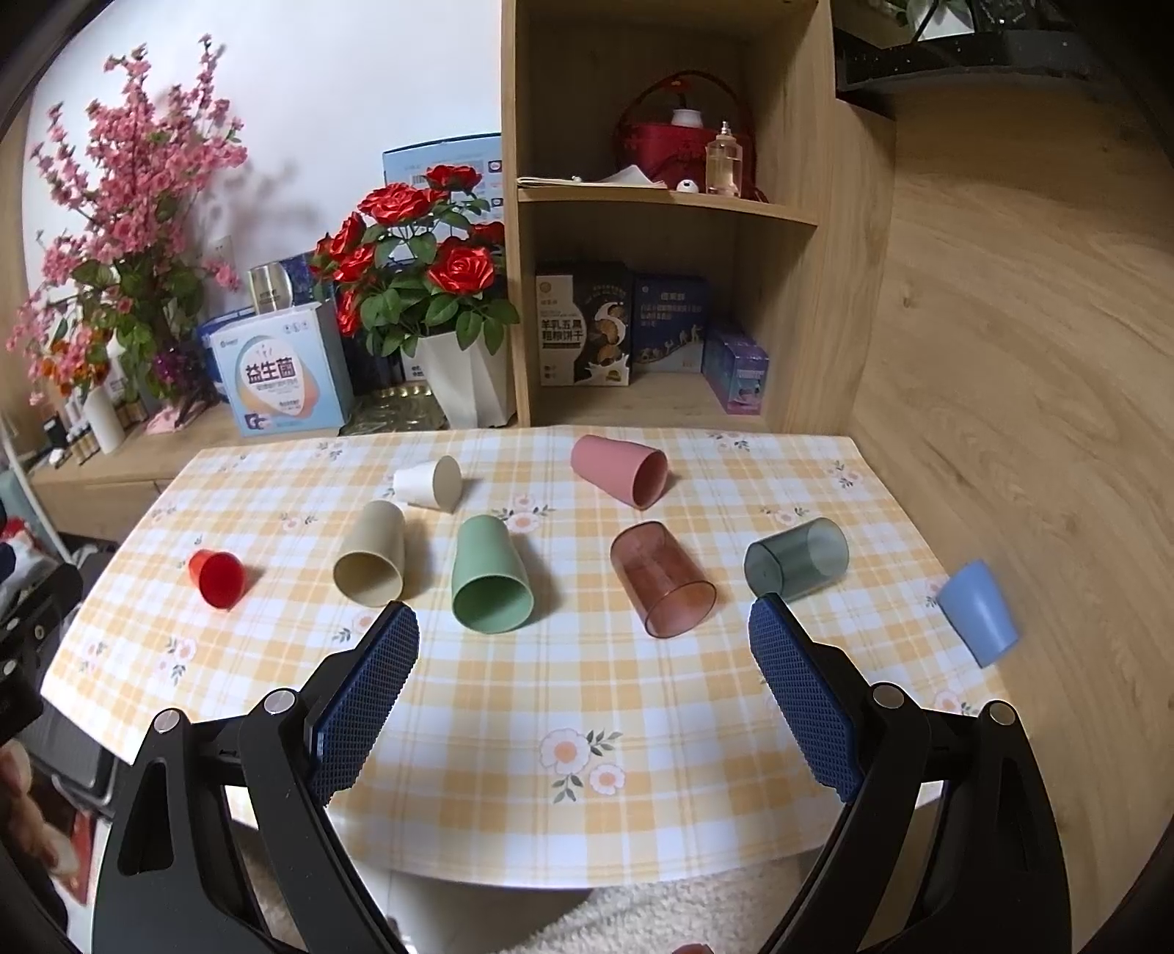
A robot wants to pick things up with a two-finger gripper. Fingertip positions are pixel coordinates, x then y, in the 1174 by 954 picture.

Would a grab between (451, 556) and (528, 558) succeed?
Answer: Yes

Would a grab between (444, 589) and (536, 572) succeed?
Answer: Yes

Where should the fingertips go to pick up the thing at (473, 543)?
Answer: [[447, 569], [530, 557]]

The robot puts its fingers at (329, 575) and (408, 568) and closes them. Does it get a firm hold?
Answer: Yes

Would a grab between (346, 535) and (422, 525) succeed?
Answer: Yes

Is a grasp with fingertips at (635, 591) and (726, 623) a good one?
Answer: No

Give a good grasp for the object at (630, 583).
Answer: [[624, 600], [720, 586]]

